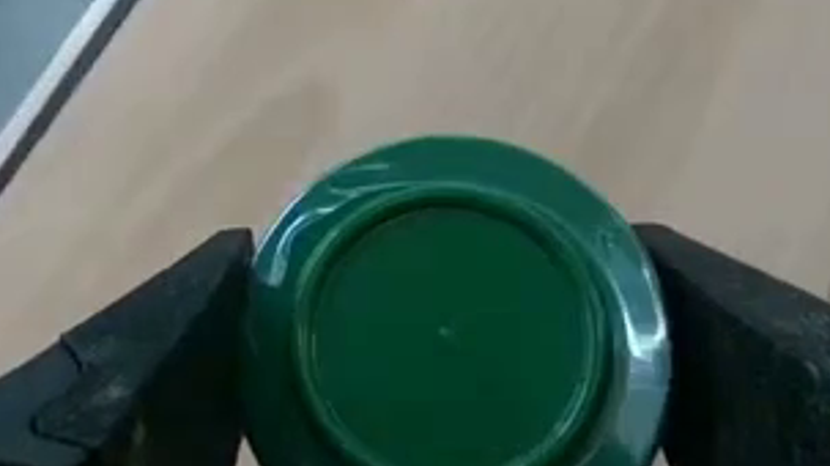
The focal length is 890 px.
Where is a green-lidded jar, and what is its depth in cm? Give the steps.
Position in the image: (458, 335)
Edges: (247, 323), (664, 399)
Span in the image = sqrt((664 - 247)^2 + (399 - 323)^2) = 424 px
Real span ≈ 4.1 cm
Distance from the camera = focal length * real span / span in the image = 890 * 4.1 / 424 = 8.6 cm
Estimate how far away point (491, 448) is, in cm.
8.3
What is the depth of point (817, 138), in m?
0.218
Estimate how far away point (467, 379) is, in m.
0.085
